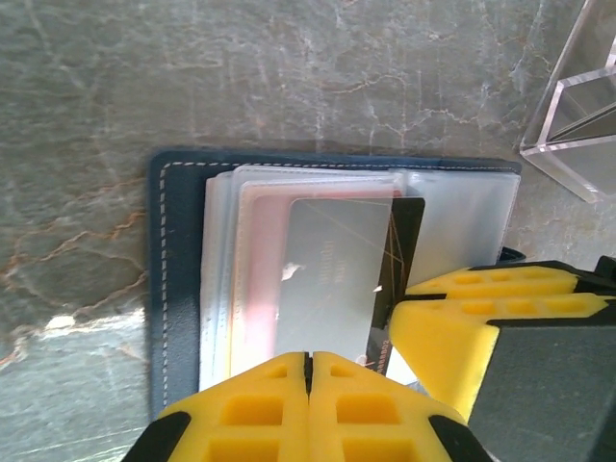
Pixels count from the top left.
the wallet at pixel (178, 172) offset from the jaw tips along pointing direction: 1.9 cm
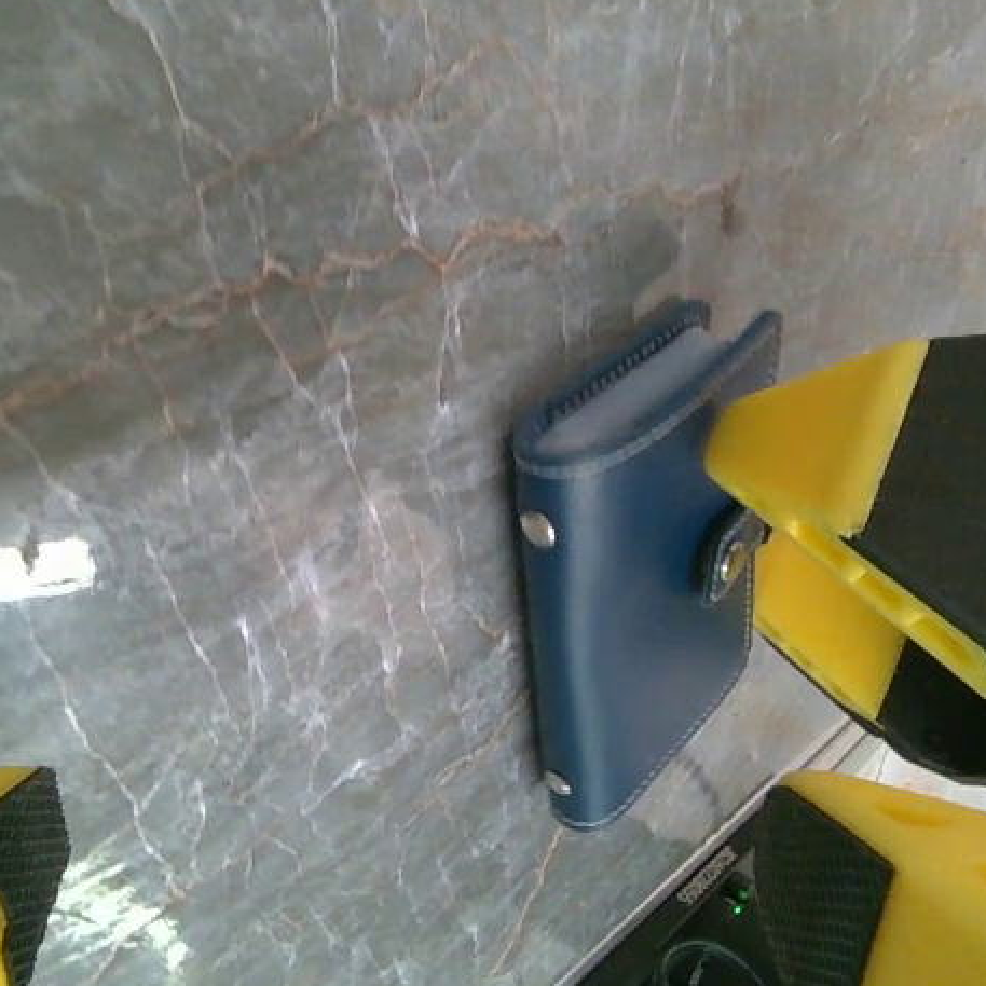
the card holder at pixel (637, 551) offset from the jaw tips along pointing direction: 7.9 cm
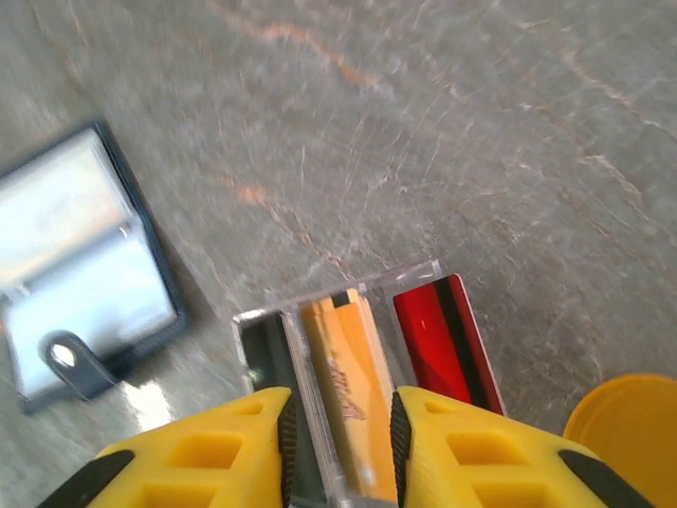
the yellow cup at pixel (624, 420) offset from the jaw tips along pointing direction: 6.1 cm
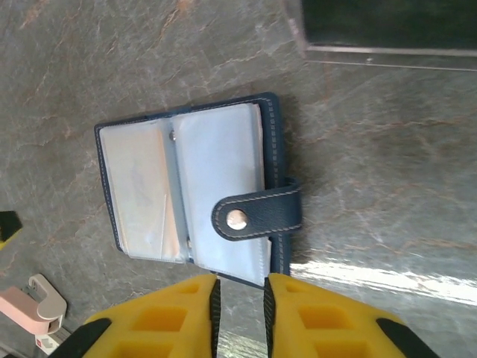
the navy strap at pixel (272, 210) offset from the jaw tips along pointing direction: 4.3 cm
